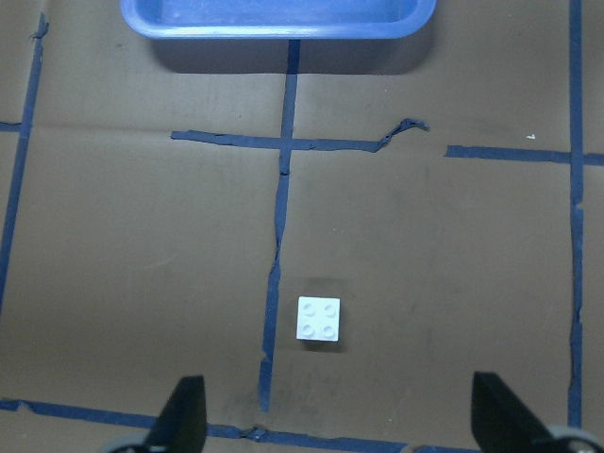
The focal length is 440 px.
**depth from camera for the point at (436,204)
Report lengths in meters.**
0.359 m

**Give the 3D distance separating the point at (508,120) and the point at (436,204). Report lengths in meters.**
0.093 m

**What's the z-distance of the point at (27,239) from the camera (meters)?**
0.383 m

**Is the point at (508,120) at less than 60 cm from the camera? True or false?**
true

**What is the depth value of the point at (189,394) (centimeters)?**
13.2 cm

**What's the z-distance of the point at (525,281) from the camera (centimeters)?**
34.5 cm

